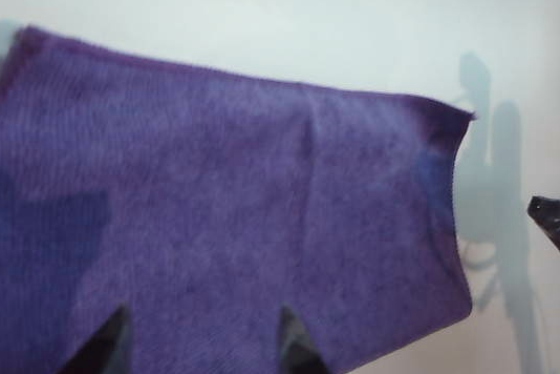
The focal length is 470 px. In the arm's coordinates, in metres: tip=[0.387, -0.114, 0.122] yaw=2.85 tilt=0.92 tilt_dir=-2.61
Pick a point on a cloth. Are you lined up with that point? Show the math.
Cloth: pixel (212, 216)
Going straight down, the gripper lands at: (55, 269)
Offset right in the picture: about 0.063 m
Offset up in the picture: about 0.015 m
Picture right, in the arm's axes = (cos(yaw), sin(yaw)) = (cos(2.85), sin(2.85)) = (-0.958, 0.287)
Picture up, in the arm's axes = (-sin(yaw), cos(yaw)) = (-0.287, -0.958)
Move = offset right * picture right + offset up * picture up = 0.063 * (-0.958, 0.287) + 0.015 * (-0.287, -0.958) = (-0.065, 0.004) m
New position = tip + move = (0.387, -0.114) + (-0.065, 0.004) = (0.322, -0.110) m
Distance to move = sqrt((-0.065)^2 + 0.004^2) = 0.065 m
Lined up (within 0.02 m)? 0.065 >= 0.02, so no
